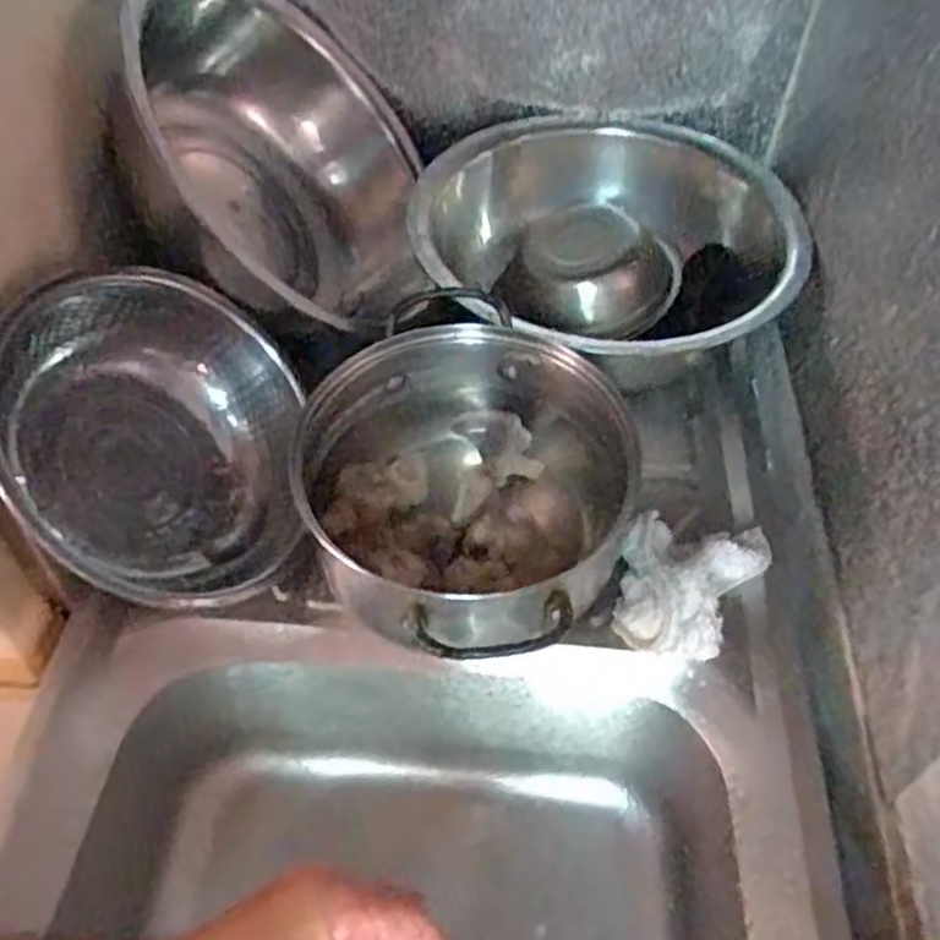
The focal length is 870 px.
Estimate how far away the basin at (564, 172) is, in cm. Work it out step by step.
Edge pixels: (411, 248), (813, 248)
True size: about 35.8 cm
Apparent size = 813 - 411 = 402 px
Depth = focal length * true size / apparent size = 870 * 35.8 / 402 = 77.5 cm
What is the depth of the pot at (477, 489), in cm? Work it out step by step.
Edge pixels: (487, 295), (487, 657)
True size: about 25.1 cm
Apparent size = 657 - 295 = 362 px
Depth = focal length * true size / apparent size = 870 * 25.1 / 362 = 60.3 cm
